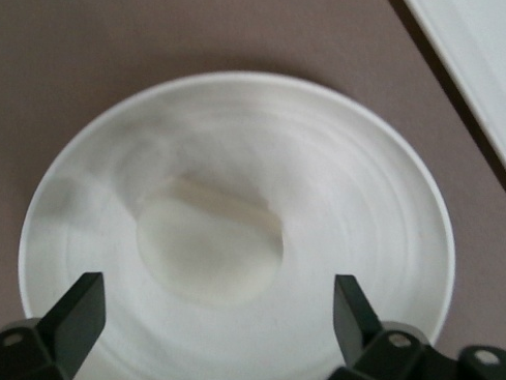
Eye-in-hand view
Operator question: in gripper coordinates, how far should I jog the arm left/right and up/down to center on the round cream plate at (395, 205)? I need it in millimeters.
Move 82 mm right and 32 mm up.

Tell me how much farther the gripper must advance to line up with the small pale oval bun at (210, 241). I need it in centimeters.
About 3.2 cm, forward only.

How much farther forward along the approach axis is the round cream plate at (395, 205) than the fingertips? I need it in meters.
The round cream plate at (395, 205): 0.029 m.

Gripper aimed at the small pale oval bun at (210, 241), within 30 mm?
Yes

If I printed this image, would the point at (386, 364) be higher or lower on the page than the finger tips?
In the image, the point at (386, 364) appears lower than the finger tips.

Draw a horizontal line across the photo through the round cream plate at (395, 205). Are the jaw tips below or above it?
In the photo, the jaw tips are below the round cream plate at (395, 205).

